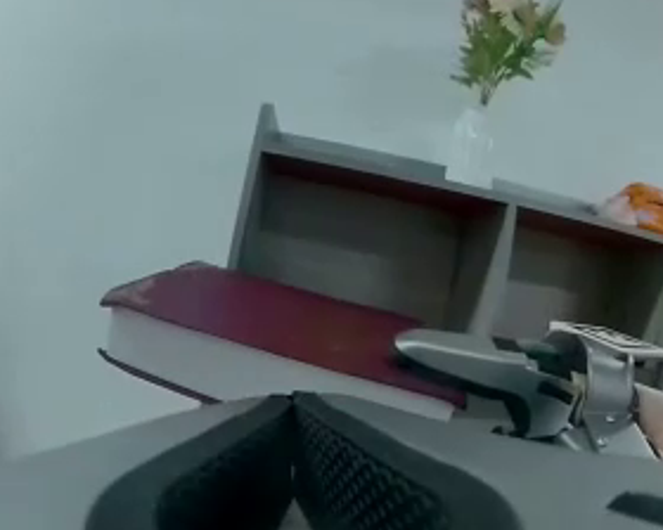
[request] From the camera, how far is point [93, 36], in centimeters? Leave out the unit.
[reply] 49.9
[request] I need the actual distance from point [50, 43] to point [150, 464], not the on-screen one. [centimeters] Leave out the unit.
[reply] 81.4
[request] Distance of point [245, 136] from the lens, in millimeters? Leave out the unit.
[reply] 524
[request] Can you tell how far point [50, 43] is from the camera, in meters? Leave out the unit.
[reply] 0.493
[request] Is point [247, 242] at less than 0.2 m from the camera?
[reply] no
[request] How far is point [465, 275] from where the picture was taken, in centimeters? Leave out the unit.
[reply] 50.8
